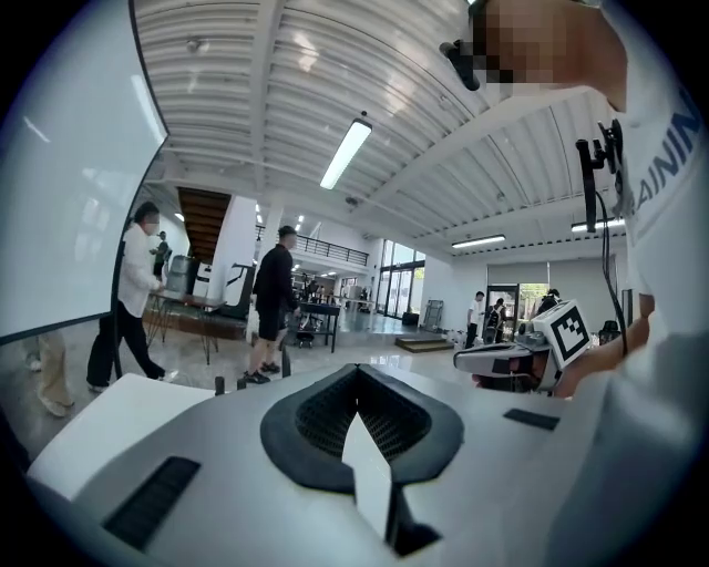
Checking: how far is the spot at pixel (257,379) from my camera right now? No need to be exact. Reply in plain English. 1.5 m from the camera.
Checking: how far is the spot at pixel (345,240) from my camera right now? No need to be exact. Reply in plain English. 5.7 m from the camera.
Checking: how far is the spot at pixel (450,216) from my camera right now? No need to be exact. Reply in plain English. 3.0 m from the camera.
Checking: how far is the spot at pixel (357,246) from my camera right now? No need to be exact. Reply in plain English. 5.7 m from the camera.
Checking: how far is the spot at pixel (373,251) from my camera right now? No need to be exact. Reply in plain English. 5.8 m from the camera.
